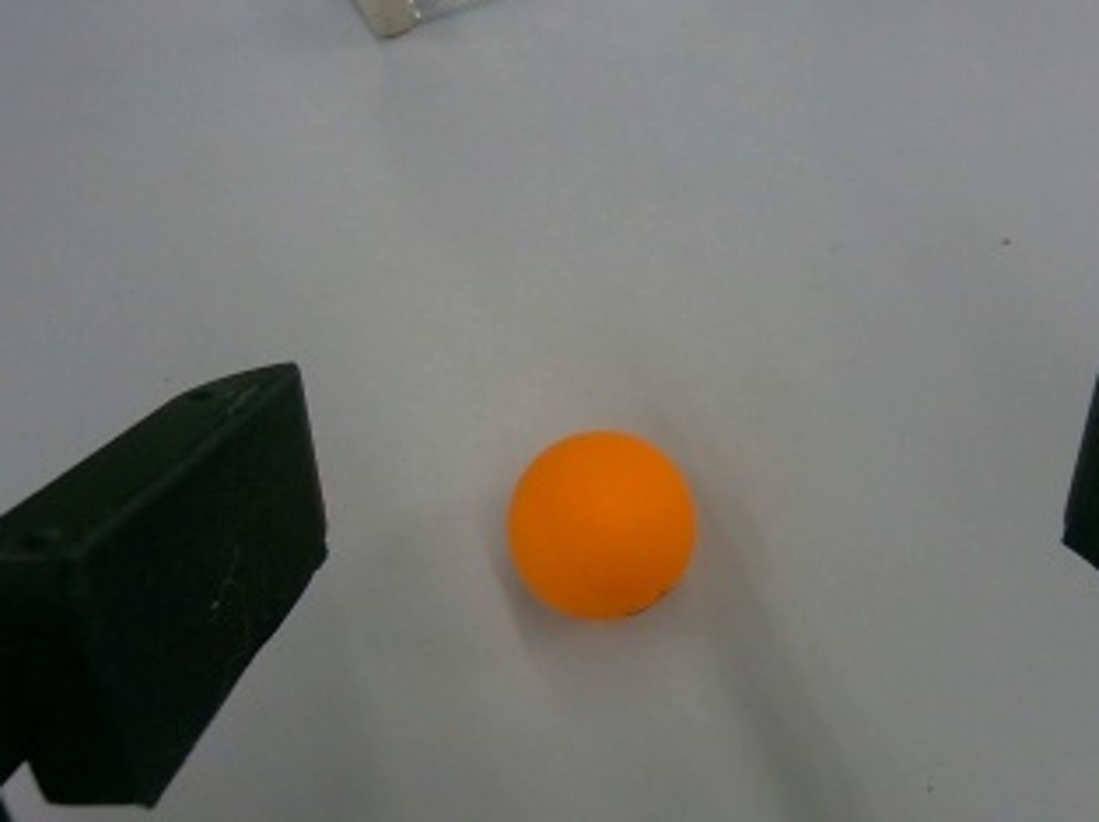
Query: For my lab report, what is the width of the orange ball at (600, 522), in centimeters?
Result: Somewhere near 4cm.
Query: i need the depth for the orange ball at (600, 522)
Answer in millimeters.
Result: About 150mm from the camera.
